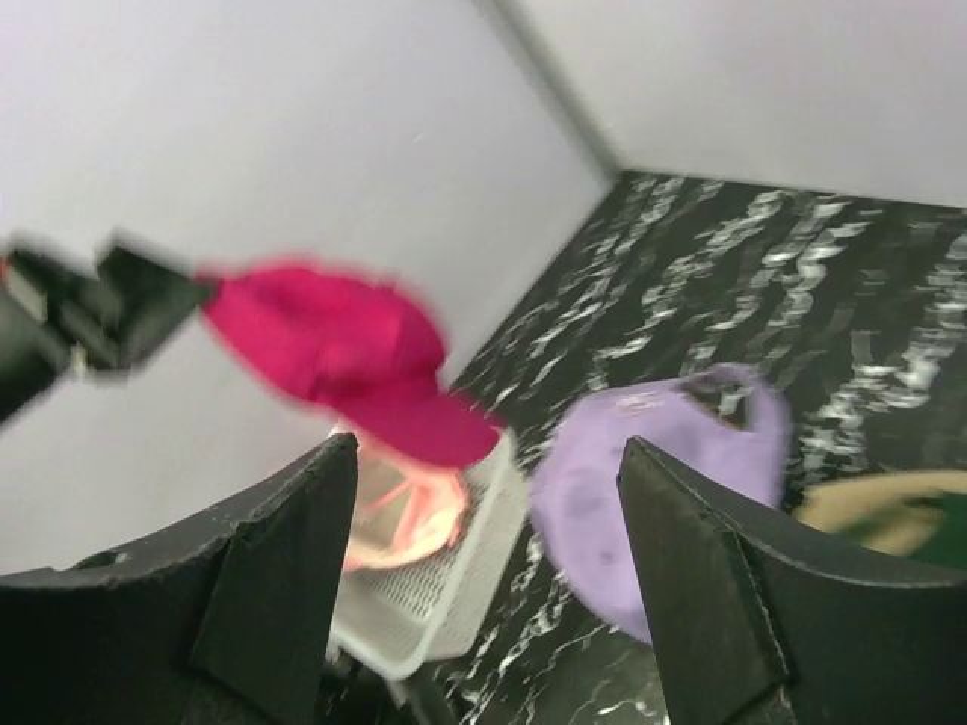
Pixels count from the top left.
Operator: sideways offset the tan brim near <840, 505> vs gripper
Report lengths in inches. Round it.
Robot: 7 to the right
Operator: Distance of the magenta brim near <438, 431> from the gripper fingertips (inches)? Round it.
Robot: 13
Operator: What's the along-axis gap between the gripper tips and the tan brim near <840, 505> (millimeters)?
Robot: 56
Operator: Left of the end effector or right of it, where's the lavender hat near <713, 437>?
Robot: right
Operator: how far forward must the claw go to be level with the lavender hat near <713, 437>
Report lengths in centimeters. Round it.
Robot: 11
